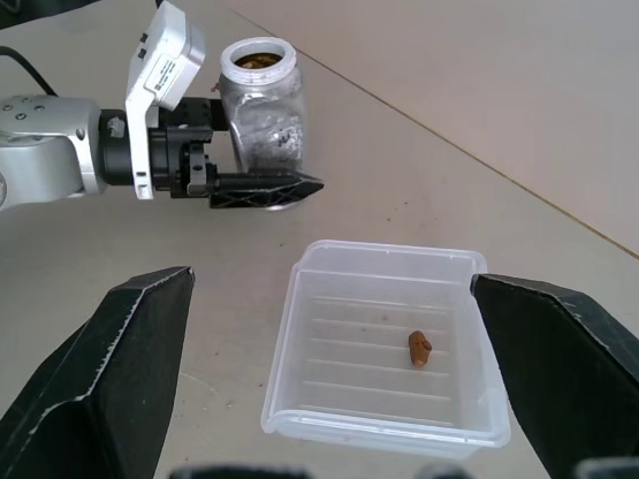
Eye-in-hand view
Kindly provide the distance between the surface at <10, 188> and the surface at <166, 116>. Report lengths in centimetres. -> 9.3 cm
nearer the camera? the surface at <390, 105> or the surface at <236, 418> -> The surface at <236, 418>
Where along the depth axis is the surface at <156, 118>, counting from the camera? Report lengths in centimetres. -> 26.2 cm
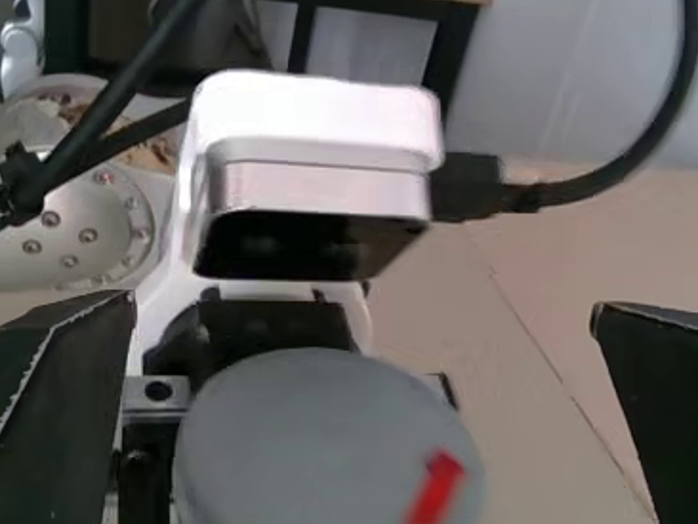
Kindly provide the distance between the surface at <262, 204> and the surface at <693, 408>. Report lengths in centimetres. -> 6.9 cm
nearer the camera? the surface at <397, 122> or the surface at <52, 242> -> The surface at <397, 122>
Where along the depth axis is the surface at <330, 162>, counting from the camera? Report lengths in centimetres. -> 12.6 cm
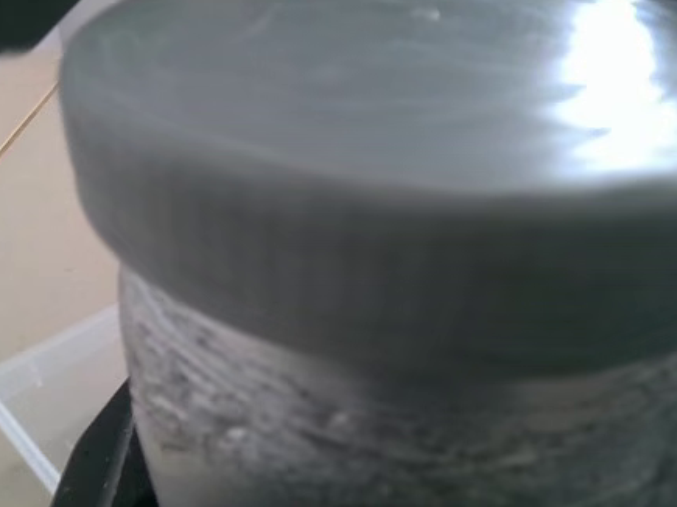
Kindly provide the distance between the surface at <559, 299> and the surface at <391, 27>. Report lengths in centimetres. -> 3.3 cm
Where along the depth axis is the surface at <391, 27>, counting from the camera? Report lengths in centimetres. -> 6.3 cm
